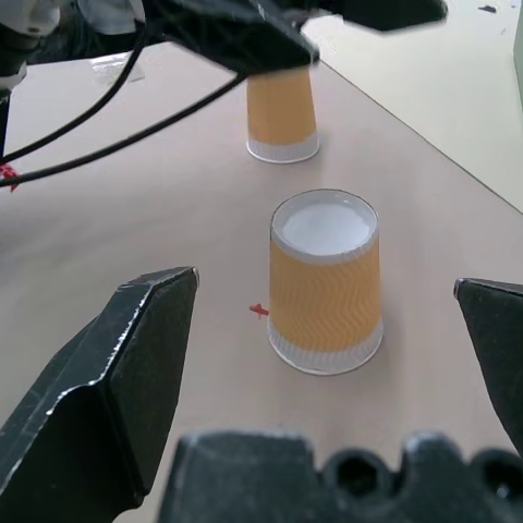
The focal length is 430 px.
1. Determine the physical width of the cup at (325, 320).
5.6 cm.
